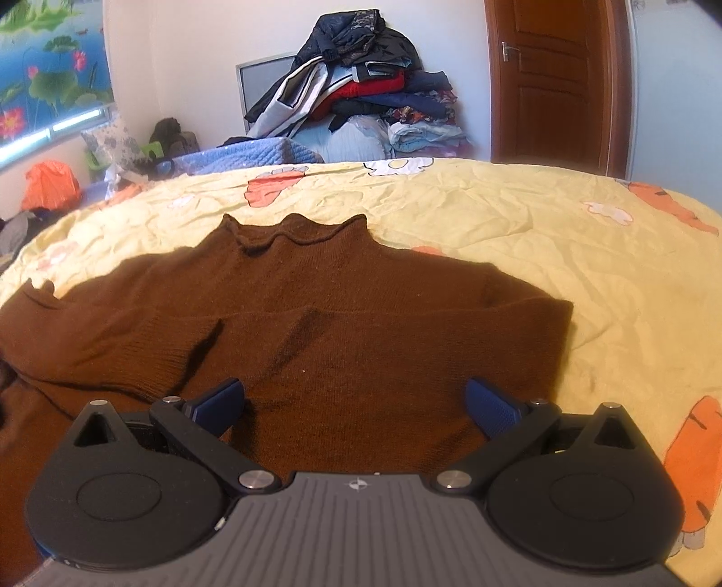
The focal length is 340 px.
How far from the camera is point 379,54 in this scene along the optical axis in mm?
1416

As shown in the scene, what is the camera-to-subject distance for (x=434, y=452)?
0.395 ft

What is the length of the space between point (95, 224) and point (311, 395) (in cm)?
61.9

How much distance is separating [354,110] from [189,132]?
163.2 cm

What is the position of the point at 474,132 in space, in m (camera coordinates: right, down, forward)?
(0.767, -1.142, 1.929)

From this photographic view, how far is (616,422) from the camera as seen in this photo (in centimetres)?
6.9

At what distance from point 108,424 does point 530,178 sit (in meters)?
0.485

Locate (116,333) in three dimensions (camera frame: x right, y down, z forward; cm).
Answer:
(-18.1, 2.1, 20.4)

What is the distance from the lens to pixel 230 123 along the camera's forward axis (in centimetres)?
225.8

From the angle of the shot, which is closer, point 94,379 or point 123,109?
point 94,379

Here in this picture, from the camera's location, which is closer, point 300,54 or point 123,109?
point 300,54

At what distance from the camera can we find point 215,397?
0.340ft

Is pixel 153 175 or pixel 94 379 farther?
pixel 153 175

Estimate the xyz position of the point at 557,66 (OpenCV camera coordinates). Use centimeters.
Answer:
(129.0, -154.7, 148.4)

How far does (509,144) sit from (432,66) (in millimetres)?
721

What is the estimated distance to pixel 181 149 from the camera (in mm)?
2263

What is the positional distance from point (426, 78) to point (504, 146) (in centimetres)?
70.6

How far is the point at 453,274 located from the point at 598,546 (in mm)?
196

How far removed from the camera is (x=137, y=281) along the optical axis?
0.896ft

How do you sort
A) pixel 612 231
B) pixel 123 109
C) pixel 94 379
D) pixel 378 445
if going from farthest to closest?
1. pixel 123 109
2. pixel 612 231
3. pixel 94 379
4. pixel 378 445

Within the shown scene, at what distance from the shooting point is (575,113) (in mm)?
1636

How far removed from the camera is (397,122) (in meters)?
1.661

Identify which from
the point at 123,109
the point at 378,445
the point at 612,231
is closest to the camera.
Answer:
the point at 378,445
